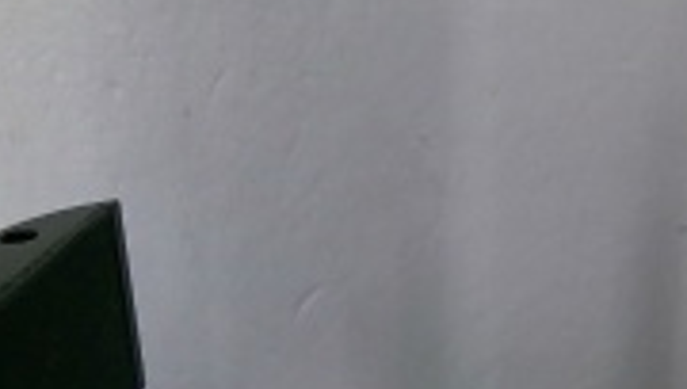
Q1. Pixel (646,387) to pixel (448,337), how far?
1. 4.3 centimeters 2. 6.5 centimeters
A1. 1.

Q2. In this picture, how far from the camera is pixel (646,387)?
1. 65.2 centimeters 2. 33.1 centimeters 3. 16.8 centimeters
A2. 3.

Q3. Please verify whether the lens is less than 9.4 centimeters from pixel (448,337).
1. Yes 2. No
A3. 2.

